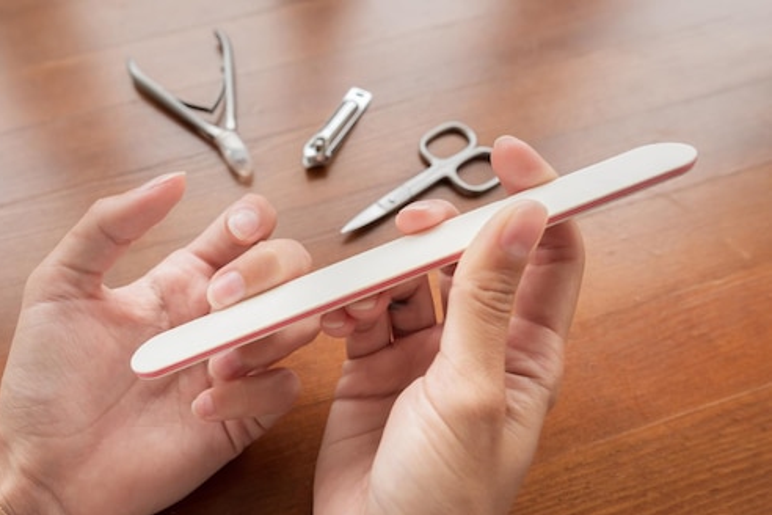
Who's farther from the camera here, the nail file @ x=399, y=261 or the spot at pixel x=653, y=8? Between the nail file @ x=399, y=261 and the spot at pixel x=653, y=8, the greater distance from the camera belongs to the spot at pixel x=653, y=8.
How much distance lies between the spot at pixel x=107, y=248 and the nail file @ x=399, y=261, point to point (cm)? The Euclidean distance from the spot at pixel x=107, y=248 to the nail file @ x=399, y=261 measures 9 centimeters.
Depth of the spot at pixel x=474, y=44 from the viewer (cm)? The depth of the spot at pixel x=474, y=44 is 43 centimeters.
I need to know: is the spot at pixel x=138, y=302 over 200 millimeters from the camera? yes
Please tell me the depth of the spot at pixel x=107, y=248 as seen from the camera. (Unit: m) The spot at pixel x=107, y=248 has a depth from the camera of 0.32 meters.
